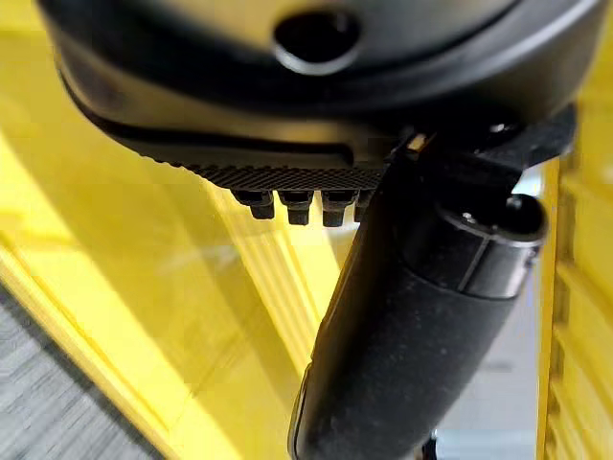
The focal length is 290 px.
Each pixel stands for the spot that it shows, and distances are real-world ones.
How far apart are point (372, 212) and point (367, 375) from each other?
0.113 ft

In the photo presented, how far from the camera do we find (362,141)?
0.184ft

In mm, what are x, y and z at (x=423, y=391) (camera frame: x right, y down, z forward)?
(22, 31, 61)

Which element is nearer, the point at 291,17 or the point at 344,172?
the point at 291,17

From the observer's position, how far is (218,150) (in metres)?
0.061

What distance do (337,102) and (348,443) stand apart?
0.246ft

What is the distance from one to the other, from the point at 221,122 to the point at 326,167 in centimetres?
2.5

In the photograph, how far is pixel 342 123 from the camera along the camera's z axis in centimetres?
5.1

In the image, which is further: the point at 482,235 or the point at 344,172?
the point at 344,172

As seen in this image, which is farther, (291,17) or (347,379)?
(347,379)

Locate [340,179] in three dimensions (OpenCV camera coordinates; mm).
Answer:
(6, -18, 83)

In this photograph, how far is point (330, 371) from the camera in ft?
0.218

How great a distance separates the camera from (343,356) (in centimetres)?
6.4

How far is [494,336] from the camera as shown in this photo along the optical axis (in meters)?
0.056

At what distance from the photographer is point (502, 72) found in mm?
43

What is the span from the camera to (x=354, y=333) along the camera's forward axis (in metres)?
0.061

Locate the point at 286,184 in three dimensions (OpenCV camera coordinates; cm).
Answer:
(-1.1, -1.9, 9.6)

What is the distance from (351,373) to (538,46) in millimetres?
66

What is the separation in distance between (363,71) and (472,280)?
3.9cm

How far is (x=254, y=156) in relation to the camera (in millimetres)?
63
